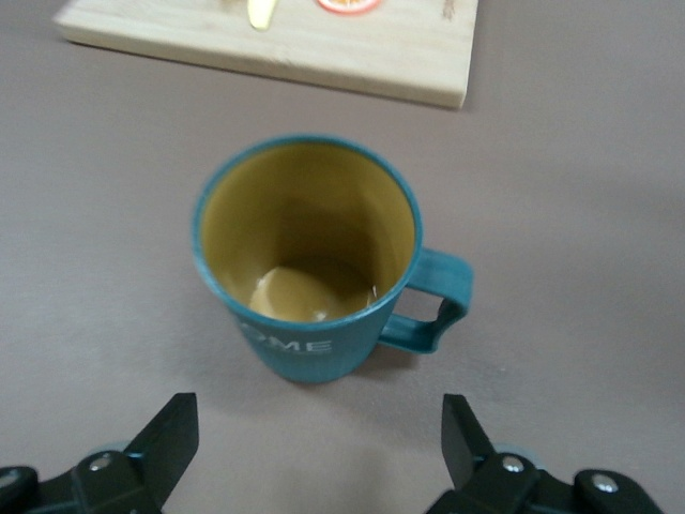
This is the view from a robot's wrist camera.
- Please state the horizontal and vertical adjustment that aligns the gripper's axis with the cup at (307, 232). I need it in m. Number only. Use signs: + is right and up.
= -0.010, +0.072
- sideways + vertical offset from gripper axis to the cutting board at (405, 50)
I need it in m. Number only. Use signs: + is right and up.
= +0.056, +0.211
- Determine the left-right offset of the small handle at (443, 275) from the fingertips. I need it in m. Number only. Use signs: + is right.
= +0.049
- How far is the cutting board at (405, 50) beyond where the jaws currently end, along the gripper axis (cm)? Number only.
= 17.4
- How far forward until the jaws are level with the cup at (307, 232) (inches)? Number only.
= 2.3
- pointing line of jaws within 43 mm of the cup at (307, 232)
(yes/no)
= No
